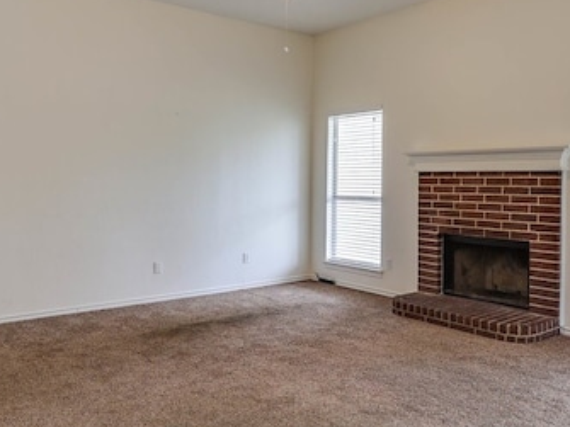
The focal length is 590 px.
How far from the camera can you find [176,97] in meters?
5.90

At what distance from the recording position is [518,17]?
4.73 metres

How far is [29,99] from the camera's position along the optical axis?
508cm

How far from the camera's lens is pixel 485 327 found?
437cm

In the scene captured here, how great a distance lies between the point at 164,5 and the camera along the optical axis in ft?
18.9

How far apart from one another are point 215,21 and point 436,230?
3.12 m

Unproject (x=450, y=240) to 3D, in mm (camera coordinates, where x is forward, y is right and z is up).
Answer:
(5465, 1571, -257)

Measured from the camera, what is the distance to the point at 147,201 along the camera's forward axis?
5763mm

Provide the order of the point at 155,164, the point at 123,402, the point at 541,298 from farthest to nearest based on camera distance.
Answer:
the point at 155,164 > the point at 541,298 > the point at 123,402

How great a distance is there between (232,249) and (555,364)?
3576mm

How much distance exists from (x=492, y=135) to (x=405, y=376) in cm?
248

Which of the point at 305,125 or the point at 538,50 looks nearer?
the point at 538,50

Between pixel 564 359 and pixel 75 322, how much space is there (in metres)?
3.77

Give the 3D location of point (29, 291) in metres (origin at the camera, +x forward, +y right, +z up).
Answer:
(5.14, -2.14, -0.66)

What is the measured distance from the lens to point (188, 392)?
3.35 metres

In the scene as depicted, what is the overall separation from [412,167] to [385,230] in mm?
738

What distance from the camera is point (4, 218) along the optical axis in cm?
498

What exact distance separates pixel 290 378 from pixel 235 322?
4.88ft

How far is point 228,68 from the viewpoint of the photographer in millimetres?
6256

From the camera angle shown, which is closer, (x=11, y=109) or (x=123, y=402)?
(x=123, y=402)

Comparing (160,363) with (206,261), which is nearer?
(160,363)

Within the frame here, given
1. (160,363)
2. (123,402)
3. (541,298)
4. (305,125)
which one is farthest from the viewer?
(305,125)

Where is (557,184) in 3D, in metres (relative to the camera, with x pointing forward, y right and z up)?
(4.47, 2.15, 0.23)
